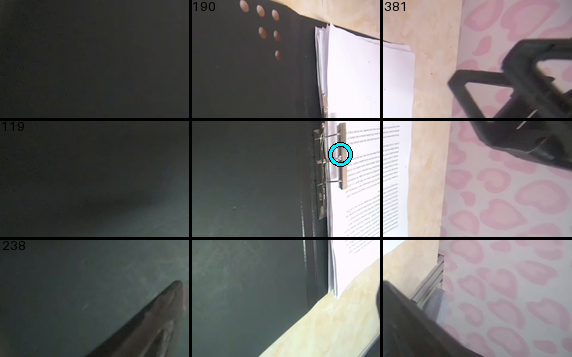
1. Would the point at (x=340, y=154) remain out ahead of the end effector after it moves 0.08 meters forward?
yep
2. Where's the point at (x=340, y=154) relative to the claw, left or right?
Aligning the TCP with the point at (x=340, y=154) requires a shift to the right.
